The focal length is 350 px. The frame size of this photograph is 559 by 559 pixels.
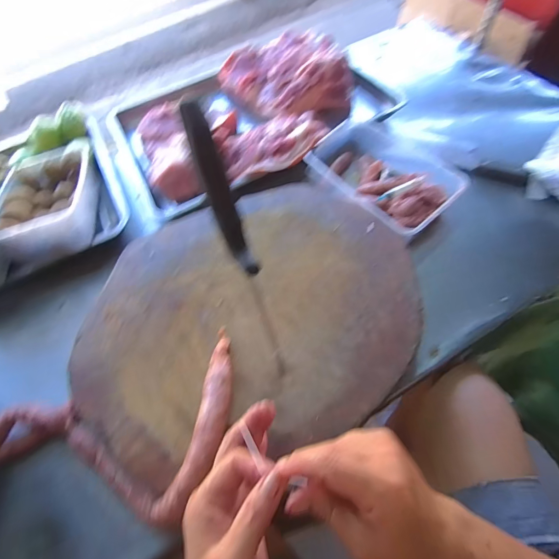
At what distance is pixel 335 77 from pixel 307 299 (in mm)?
541

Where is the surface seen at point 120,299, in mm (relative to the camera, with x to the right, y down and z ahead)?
(-227, 26, 487)

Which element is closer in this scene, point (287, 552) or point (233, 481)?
point (233, 481)

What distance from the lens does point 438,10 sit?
1392 millimetres

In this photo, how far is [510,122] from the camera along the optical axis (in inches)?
30.77

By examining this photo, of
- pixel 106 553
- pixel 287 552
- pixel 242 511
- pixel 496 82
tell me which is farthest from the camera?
pixel 496 82

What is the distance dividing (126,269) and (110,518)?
1.023 feet

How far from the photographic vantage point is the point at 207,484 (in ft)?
0.90

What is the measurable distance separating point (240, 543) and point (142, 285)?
34.6cm

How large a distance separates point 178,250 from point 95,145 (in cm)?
39.7

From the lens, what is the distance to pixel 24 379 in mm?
571

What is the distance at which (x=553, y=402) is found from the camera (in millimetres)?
626

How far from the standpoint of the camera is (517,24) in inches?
46.77

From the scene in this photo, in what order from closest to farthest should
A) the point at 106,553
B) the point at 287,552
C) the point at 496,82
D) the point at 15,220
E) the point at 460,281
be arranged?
the point at 106,553, the point at 287,552, the point at 15,220, the point at 460,281, the point at 496,82

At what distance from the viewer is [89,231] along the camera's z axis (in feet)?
1.93

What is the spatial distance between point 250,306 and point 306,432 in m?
0.16

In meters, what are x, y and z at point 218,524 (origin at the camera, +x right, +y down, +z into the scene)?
(-0.044, 0.172, 0.263)

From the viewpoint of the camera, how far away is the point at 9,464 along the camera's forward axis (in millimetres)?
476

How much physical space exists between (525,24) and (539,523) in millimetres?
1511

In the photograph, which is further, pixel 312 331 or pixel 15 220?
pixel 15 220

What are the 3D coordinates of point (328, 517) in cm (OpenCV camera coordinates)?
(3.2, 15.9, 25.4)

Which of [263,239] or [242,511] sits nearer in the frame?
[242,511]

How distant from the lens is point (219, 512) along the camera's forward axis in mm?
267
